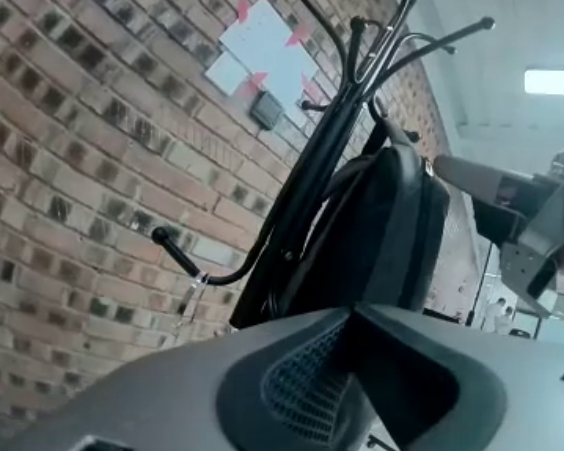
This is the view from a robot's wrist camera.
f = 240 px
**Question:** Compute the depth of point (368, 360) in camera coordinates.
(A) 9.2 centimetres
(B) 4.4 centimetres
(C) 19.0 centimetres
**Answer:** (A)

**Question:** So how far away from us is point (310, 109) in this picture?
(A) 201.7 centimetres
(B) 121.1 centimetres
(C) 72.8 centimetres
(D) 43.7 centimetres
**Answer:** (D)

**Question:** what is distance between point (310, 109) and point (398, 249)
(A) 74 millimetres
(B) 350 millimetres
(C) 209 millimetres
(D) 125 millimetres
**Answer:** (B)

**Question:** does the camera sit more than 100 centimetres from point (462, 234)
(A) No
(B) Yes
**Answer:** (B)

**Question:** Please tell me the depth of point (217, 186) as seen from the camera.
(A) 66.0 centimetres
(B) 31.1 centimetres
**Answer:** (A)

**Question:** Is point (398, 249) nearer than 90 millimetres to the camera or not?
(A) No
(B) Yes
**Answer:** (A)

